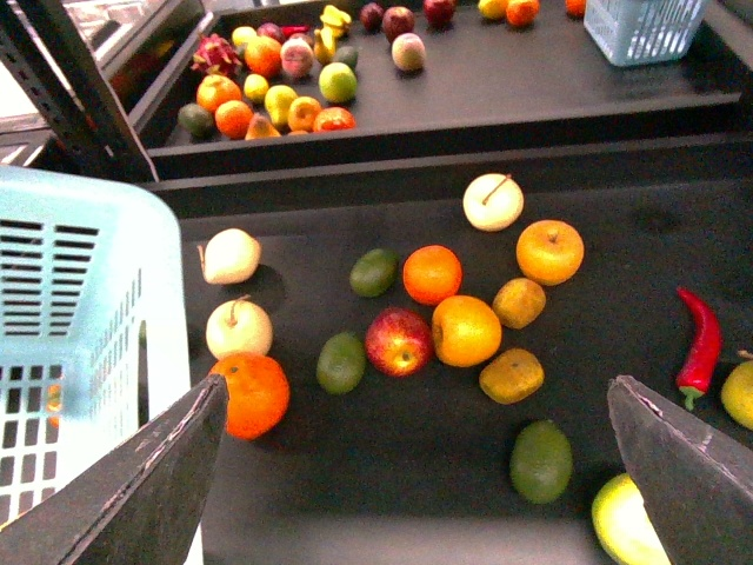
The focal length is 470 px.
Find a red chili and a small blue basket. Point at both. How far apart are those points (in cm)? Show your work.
Red chili: pixel (704, 341), depth ≈ 55.7 cm
Small blue basket: pixel (641, 30), depth ≈ 102.2 cm
Offset in the image plane ≈ 66.2 cm
Depth offset = 102.2 - 55.7 = 46.5 cm
Straight-line distance = √(offset in the image plane² + depth offset²) = √(66.2² + 46.5²) = 80.9 cm
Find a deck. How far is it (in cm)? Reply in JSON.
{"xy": [413, 494], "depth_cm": 50.2}
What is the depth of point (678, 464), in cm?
7.9
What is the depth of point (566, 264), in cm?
63.5
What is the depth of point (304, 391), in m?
0.603
